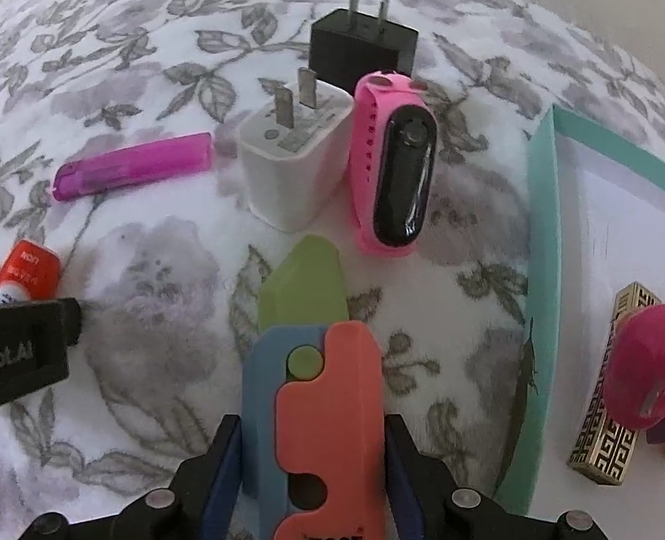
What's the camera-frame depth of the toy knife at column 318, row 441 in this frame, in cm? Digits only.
9.9
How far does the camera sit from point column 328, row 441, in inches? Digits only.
3.9
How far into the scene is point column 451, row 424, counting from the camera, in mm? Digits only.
122
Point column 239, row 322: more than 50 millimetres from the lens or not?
yes
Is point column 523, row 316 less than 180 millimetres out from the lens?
yes
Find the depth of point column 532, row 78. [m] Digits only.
0.206
